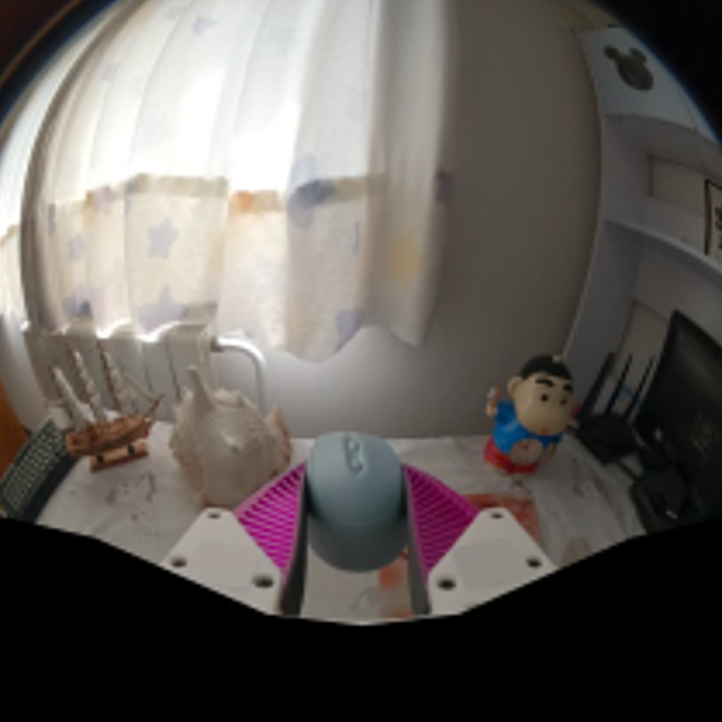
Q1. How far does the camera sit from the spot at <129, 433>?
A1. 35.8cm, roughly.

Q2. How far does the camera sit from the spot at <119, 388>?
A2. 32.6cm, roughly.

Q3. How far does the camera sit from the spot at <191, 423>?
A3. 34.5cm, roughly.

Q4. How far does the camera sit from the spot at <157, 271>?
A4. 50.0cm, roughly.

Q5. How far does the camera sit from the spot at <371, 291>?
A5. 61.5cm, roughly.

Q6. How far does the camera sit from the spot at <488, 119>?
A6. 44.8cm, roughly.

